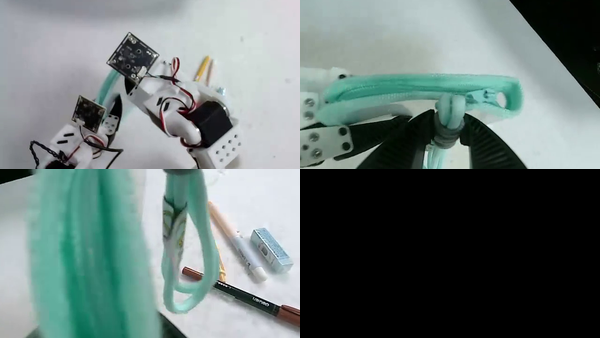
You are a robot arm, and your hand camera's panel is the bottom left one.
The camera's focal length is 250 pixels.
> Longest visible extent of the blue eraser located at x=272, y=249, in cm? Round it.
approx. 6 centimetres
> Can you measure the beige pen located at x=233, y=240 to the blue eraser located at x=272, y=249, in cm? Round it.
approx. 4 centimetres
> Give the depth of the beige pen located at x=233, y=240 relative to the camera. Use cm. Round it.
approx. 32 centimetres
